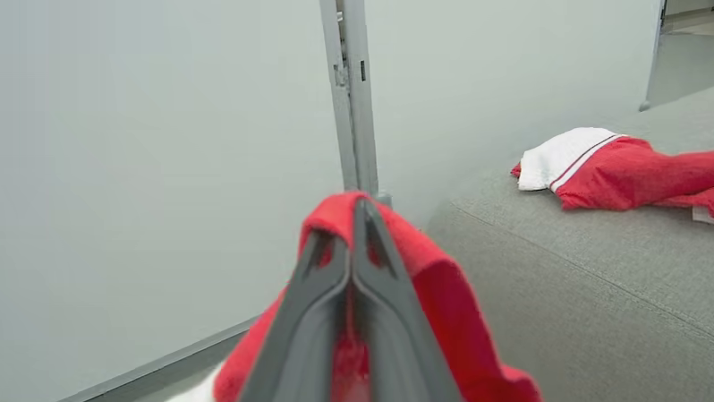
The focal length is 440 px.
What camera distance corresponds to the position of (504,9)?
902 millimetres

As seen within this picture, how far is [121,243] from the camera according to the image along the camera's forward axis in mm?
650

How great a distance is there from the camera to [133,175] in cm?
62.9

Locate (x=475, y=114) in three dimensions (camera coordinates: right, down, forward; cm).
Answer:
(25.5, -18.7, 95.1)

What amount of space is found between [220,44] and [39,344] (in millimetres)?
528

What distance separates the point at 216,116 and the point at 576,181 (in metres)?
0.505

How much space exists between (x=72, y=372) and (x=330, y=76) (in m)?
0.640

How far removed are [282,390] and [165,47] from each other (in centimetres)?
64.5

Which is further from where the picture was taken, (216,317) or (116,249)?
(216,317)

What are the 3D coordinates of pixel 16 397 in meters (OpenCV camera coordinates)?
(-0.520, 0.303, 0.635)

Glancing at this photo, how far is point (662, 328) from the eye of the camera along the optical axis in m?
0.390

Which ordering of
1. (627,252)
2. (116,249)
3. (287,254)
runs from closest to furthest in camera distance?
1. (627,252)
2. (116,249)
3. (287,254)

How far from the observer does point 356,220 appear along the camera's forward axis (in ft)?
0.303

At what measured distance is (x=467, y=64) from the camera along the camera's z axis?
89.7cm

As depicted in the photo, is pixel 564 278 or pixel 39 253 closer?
pixel 564 278

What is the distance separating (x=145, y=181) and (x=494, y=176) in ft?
1.676

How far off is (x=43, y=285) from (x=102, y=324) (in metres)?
0.110

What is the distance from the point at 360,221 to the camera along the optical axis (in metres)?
0.092

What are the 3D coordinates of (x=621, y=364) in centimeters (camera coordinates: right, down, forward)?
(24.3, 15.1, 41.1)

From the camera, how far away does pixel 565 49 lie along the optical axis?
1.037 meters

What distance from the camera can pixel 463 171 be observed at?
983 millimetres

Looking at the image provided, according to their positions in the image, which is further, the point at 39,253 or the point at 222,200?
the point at 222,200

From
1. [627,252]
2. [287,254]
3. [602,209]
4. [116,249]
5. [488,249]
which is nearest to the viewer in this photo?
[627,252]
